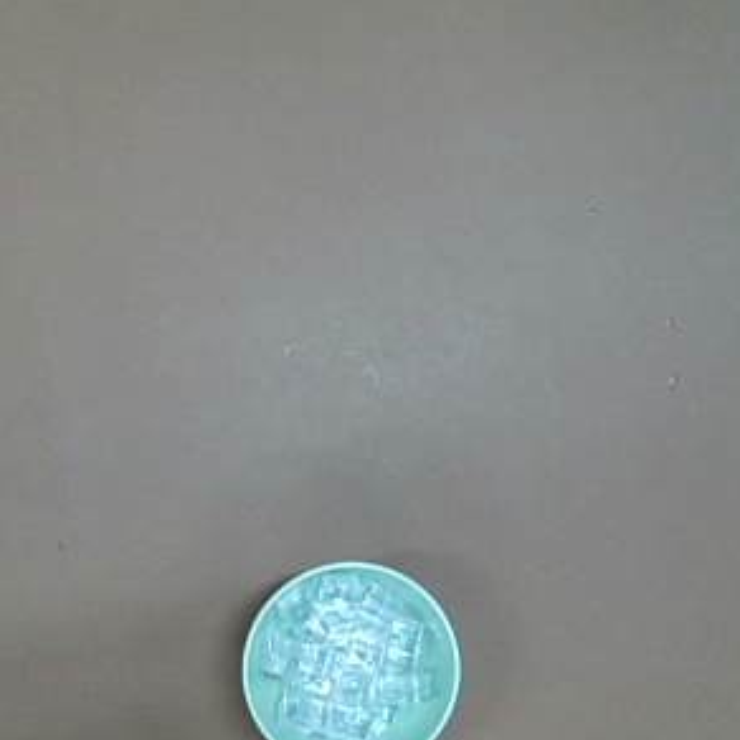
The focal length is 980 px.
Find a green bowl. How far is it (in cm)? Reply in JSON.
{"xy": [419, 726], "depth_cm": 61.1}
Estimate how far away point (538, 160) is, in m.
0.65
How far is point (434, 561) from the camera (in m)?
0.66
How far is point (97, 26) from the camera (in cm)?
64.4
